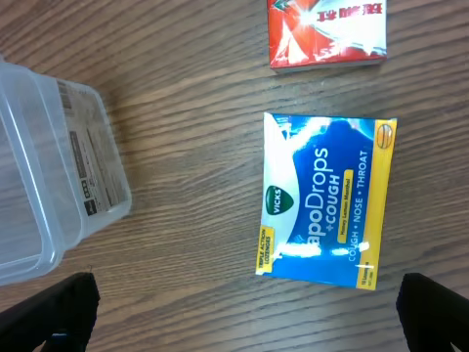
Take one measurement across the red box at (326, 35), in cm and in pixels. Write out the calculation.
Actual size ≈ 6.9 cm
Edge pixels: (269, 35), (385, 35)
Size in pixels = 385 − 269 = 116 px
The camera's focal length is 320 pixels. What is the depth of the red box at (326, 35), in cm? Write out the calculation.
Depth = focal length × actual size ÷ size in pixels = 320 × 6.9 ÷ 116 = 19.0 cm
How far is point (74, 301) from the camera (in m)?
0.09
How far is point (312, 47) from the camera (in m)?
0.20
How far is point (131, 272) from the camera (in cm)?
28.0
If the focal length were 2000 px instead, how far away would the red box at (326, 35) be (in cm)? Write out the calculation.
Depth = focal length × actual size ÷ size in pixels = 2000 × 6.9 ÷ 116 = 119.0 cm
